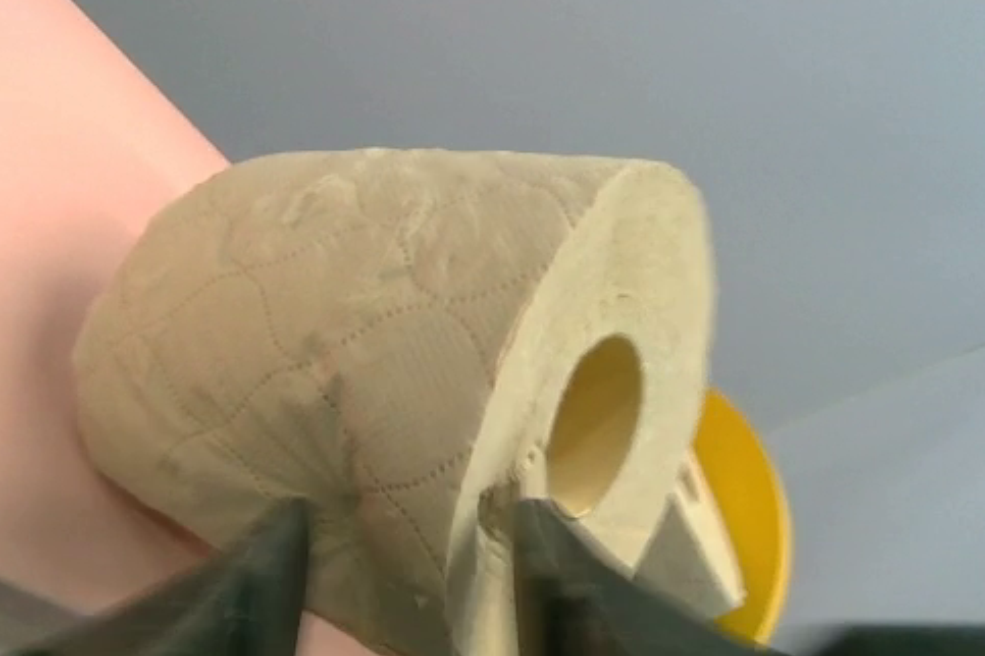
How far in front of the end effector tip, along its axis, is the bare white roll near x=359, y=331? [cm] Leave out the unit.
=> 1.6
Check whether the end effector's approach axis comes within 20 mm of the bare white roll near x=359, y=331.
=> no
